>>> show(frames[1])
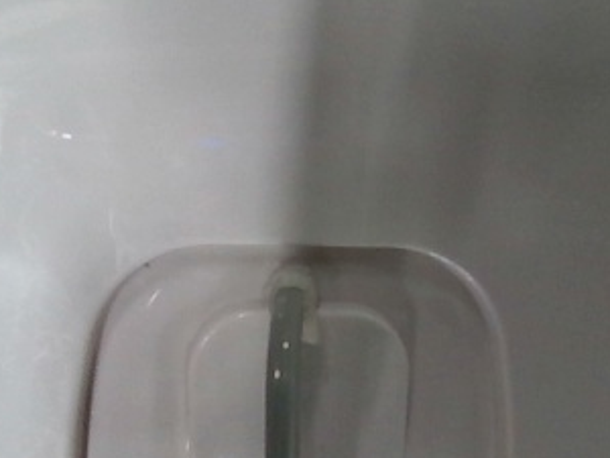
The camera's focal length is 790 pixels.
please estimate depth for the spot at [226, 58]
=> Depth: 0.198 m.
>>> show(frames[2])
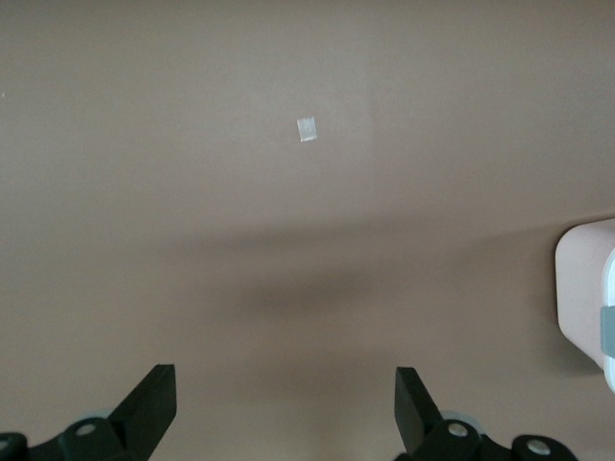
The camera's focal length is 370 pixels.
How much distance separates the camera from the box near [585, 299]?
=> It's roughly 0.500 m from the lens.
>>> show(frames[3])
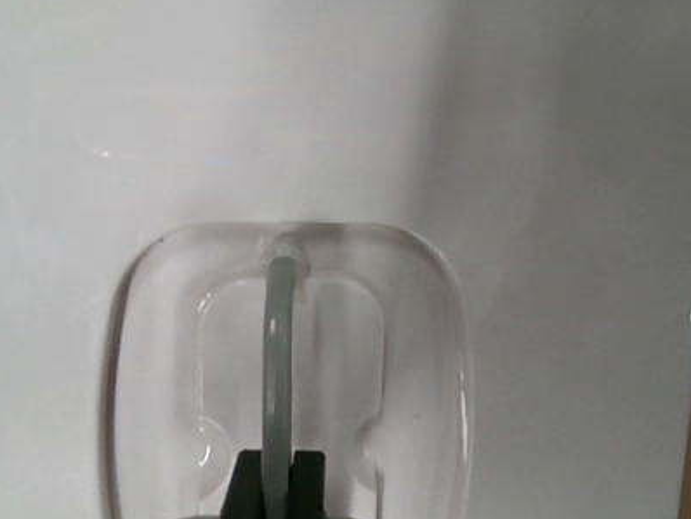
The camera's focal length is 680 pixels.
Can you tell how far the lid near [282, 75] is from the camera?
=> About 0.205 m.
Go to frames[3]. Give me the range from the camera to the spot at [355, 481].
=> Roughly 0.233 m.
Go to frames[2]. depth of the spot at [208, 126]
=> Approximately 0.521 m.
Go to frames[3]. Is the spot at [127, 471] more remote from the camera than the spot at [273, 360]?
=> yes
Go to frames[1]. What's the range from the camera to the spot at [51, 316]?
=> About 0.203 m.
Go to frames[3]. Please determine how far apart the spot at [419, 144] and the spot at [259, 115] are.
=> Straight line: 0.052 m.
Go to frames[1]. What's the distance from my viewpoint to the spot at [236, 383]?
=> It's roughly 0.203 m from the lens.
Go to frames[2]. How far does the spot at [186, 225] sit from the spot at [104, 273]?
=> Roughly 0.151 m.
